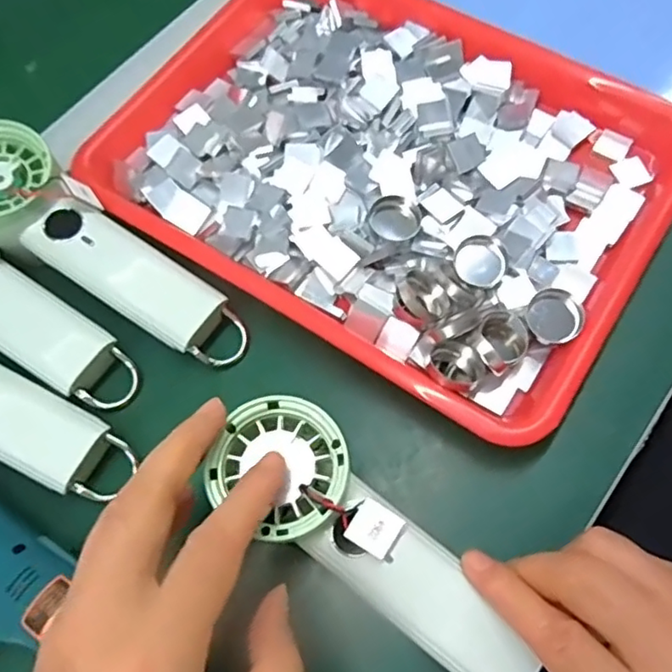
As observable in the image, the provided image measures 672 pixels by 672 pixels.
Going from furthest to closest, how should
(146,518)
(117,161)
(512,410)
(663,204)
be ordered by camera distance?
(117,161) → (663,204) → (512,410) → (146,518)

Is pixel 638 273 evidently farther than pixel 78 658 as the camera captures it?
Yes

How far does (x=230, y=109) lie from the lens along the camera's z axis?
412 millimetres

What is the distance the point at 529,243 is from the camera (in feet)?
1.14

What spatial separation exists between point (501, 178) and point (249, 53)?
0.655ft

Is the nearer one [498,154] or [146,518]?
[146,518]

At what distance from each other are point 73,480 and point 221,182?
191mm

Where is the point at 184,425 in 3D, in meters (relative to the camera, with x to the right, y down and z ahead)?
(-0.063, 0.038, 0.253)

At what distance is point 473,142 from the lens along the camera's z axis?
370mm

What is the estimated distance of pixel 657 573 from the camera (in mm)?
234

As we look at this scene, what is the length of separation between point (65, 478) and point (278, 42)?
12.73 inches

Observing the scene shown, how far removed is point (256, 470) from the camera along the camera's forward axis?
24.6cm

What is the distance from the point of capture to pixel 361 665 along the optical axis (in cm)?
29.6

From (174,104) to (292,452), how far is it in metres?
0.27

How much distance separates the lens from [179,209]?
14.77 inches

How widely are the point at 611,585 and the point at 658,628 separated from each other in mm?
21

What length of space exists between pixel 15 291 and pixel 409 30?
0.31 meters

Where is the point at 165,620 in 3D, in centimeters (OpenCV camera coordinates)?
(-5.5, 9.2, 19.4)

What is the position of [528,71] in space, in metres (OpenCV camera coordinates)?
(0.131, -0.179, 0.404)

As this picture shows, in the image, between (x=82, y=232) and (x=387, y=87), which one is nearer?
(x=82, y=232)

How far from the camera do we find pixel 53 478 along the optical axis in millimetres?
310

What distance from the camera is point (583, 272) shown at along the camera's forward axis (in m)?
0.34

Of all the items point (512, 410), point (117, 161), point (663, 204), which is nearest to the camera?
point (512, 410)
